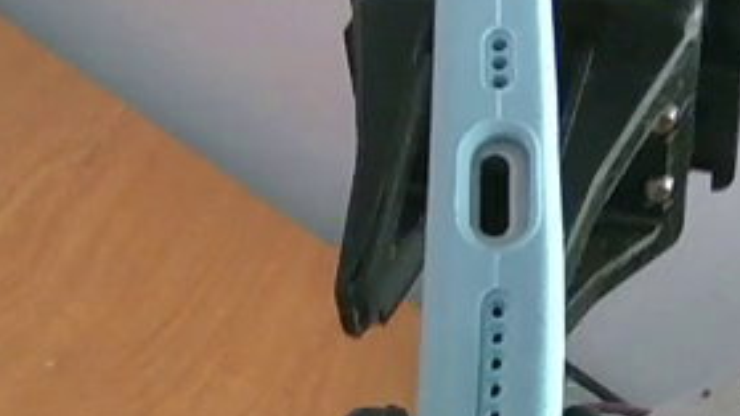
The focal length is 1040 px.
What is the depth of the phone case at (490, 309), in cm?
8.9
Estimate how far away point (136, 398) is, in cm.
56.3
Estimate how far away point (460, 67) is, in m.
0.098
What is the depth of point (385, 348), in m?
0.752
